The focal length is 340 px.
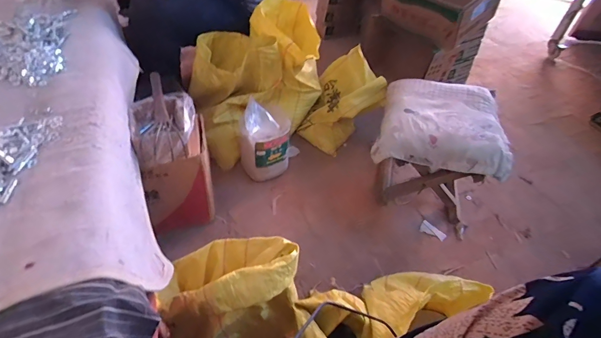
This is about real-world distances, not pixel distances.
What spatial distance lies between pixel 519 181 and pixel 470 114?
0.476m

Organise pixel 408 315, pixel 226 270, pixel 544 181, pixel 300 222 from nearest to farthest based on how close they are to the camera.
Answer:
pixel 408 315, pixel 226 270, pixel 300 222, pixel 544 181

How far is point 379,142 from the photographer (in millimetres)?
1042

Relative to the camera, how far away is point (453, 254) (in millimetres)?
1056

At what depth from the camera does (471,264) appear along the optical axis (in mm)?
1053

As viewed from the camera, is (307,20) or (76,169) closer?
(76,169)

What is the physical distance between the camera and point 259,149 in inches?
42.78

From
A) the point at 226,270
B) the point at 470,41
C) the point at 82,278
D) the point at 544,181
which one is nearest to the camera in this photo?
the point at 82,278

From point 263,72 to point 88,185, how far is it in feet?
2.355

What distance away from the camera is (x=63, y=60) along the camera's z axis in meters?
0.823

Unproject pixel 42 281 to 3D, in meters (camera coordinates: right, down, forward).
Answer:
(-0.344, 0.149, 0.451)

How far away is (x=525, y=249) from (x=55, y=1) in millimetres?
1665

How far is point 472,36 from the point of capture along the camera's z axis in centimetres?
152.8

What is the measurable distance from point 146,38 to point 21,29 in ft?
1.057

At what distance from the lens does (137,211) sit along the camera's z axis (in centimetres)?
66.2

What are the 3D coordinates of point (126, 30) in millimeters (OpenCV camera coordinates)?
(-559, -443, 1084)

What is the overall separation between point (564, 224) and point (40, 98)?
166.9cm

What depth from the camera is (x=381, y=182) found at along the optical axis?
124.7cm

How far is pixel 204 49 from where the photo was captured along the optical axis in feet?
3.784

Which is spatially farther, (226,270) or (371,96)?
(371,96)

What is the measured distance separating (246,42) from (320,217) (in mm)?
668

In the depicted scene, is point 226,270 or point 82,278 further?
point 226,270

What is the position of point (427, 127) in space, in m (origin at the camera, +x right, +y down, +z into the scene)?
(0.377, -0.123, 1.018)
